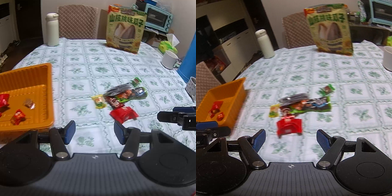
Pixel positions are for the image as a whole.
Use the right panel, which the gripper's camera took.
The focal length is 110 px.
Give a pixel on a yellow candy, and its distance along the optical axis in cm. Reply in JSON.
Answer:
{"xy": [274, 110], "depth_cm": 32.2}

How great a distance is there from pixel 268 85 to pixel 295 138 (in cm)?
25.6

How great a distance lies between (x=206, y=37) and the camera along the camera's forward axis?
58.73 inches

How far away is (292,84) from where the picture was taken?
0.403 m

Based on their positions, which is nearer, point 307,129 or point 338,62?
point 307,129

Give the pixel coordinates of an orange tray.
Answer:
(237, 90)

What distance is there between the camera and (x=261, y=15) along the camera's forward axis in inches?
93.36

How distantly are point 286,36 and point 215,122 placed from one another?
1.189m

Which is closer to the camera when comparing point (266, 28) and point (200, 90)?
point (200, 90)

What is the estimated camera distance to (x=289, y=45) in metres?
1.200

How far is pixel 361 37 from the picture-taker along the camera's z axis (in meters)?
1.065

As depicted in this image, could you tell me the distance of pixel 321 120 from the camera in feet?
0.893

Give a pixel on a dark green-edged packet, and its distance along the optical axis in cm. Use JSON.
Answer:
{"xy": [315, 104], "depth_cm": 29.1}

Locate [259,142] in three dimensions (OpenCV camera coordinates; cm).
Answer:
(-3.5, 4.5, 10.5)

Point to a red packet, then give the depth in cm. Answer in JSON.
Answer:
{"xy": [289, 126], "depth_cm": 26.0}

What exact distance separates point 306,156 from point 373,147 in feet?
0.594

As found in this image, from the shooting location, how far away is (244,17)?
7.504 ft

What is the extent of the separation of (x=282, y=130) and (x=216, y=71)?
2.341 meters

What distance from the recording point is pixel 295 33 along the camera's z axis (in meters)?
1.093

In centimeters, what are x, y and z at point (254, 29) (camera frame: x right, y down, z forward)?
(-111.2, -200.0, 266.8)
